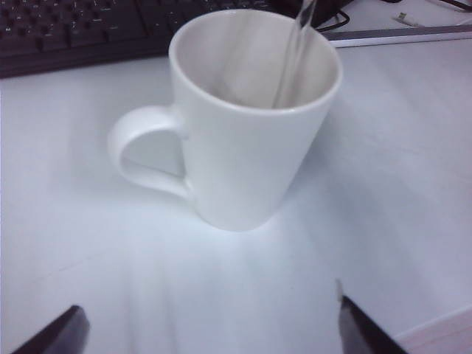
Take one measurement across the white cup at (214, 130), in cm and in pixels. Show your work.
Actual span ~ 12.3 cm
Endpoints: (180, 195), (277, 14)
Span in pixels = sqrt((277 - 180)**2 + (195 - 14)**2) = 205 px
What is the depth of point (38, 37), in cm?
31.3
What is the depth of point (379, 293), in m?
0.226
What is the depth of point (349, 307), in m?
0.095
